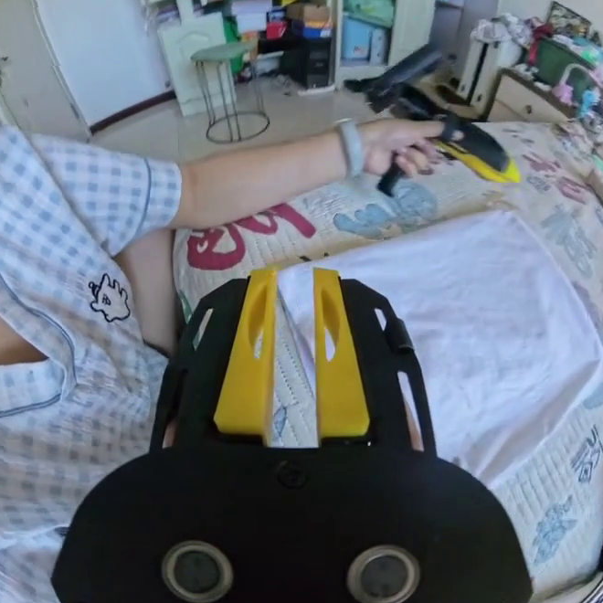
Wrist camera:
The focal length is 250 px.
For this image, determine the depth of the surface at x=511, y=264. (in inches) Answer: 10.6 in.
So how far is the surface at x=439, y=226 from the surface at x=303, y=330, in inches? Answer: 8.1 in.
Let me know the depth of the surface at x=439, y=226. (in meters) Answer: 0.277 m.
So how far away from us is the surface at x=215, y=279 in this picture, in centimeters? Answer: 27.6 cm.
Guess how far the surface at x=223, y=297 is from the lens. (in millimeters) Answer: 97 mm.
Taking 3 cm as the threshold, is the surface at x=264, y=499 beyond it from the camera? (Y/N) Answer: Y.
